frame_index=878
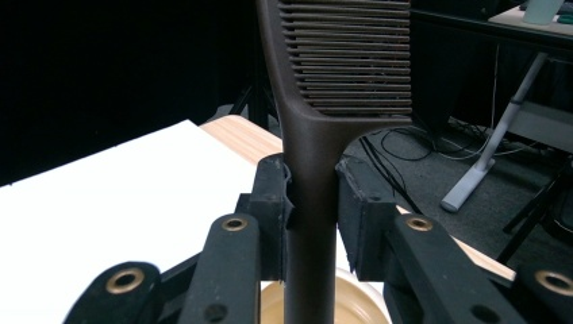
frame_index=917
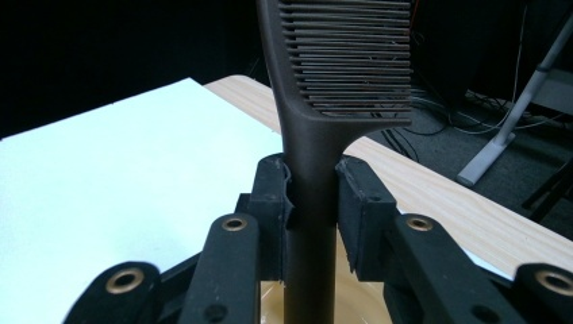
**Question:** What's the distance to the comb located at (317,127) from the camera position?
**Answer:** around 8.8 centimeters

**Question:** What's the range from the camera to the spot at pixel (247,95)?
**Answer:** around 46.4 centimeters

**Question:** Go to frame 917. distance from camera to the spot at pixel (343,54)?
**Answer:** around 8.6 centimeters

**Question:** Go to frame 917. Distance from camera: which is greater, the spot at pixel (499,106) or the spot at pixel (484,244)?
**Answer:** the spot at pixel (499,106)

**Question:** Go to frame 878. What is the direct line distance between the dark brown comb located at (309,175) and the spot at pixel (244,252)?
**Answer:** around 4.0 centimeters

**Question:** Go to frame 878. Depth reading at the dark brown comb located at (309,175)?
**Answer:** around 9.5 centimeters

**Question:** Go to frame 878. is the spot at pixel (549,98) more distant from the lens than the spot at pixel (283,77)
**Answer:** yes

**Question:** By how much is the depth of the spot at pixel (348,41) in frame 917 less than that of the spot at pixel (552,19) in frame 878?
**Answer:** 66.3 centimeters

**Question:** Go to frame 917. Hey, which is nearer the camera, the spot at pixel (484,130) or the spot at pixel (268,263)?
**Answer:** the spot at pixel (268,263)

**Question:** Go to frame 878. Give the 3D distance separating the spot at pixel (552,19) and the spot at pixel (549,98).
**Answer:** around 52.1 centimeters

